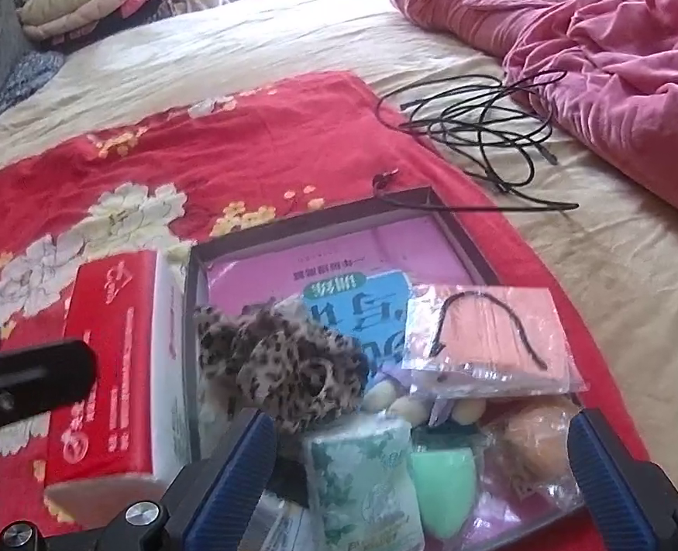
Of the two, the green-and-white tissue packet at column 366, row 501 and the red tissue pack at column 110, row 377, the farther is the red tissue pack.
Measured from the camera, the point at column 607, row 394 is 268 mm away.
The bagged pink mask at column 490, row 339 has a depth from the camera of 257 mm.
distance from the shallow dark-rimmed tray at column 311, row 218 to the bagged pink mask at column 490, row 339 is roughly 216 mm
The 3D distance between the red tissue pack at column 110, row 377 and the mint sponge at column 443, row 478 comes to 190 mm.
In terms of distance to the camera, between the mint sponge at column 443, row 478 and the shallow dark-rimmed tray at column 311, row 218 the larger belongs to the shallow dark-rimmed tray.
